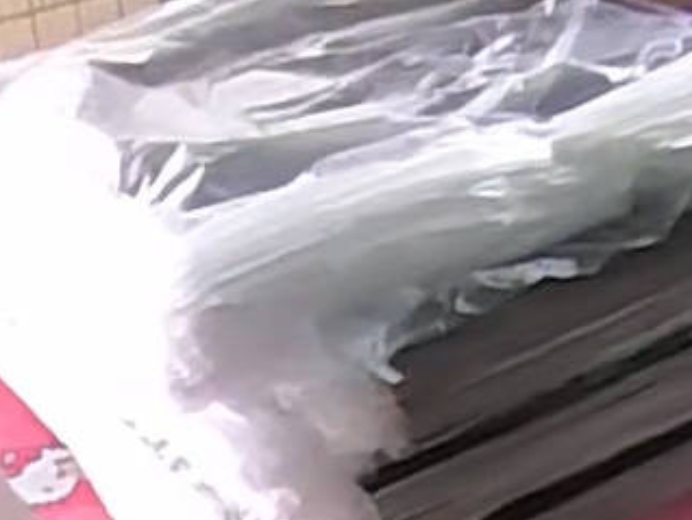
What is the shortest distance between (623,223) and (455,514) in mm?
216

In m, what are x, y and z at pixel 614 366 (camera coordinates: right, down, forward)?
(0.172, 0.069, 0.934)

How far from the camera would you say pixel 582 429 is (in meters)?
0.946

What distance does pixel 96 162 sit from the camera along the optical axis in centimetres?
93.1

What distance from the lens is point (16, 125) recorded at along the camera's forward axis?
1.019 m

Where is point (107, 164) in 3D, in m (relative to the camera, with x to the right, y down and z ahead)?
(-0.155, -0.062, 0.922)

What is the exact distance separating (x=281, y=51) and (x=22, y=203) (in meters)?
0.237

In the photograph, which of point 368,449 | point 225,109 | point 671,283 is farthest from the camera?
point 225,109

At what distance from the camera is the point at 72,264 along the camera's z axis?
995 mm

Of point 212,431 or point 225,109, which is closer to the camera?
point 212,431

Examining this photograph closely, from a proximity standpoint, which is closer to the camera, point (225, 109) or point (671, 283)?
point (671, 283)

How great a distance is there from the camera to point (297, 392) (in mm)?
808

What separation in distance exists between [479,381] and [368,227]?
112 mm

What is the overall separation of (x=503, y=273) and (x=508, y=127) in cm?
11.6

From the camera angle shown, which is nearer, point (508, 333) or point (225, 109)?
point (508, 333)

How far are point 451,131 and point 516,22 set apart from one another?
0.221m

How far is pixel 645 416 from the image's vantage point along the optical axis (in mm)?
987

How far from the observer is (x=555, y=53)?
3.599 feet

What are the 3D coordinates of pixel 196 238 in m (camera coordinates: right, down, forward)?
(-0.083, -0.012, 0.793)

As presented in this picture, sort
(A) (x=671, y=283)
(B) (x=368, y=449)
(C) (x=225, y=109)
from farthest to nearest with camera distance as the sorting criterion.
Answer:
(C) (x=225, y=109), (A) (x=671, y=283), (B) (x=368, y=449)

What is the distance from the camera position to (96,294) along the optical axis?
963 mm

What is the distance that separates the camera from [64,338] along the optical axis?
3.409ft

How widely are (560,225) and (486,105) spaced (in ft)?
0.370
